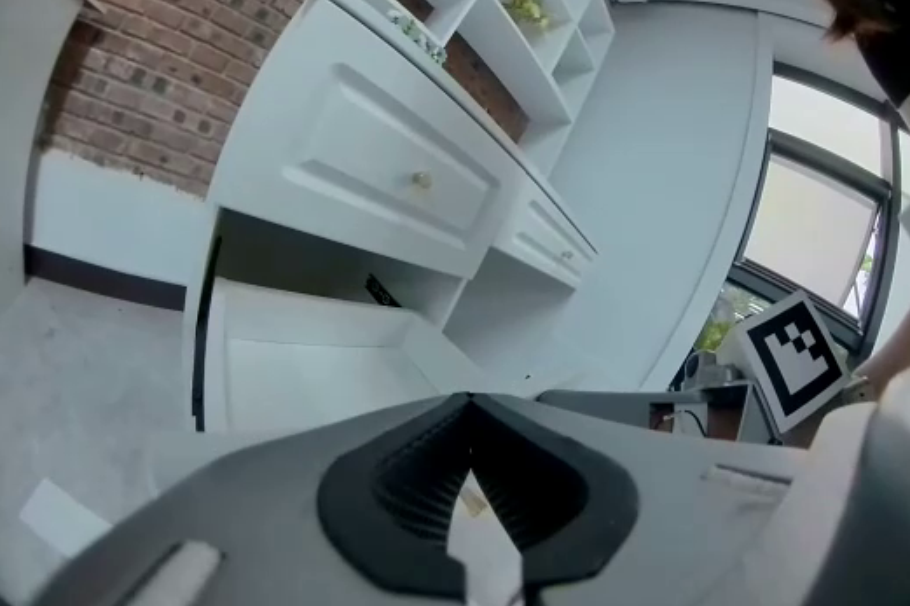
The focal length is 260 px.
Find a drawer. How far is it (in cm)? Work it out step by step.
Position in the image: (537, 236)
Endpoints: (534, 268), (562, 215)
Apparent size = √((562 - 534)² + (268 - 215)²) = 60 px
Real size ≈ 14.0 cm
Distance from the camera = focal length · real size / apparent size = 260 · 14.0 / 60 = 60.7 cm
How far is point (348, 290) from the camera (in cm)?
69.4
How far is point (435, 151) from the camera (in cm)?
31.6
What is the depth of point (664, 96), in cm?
107.7
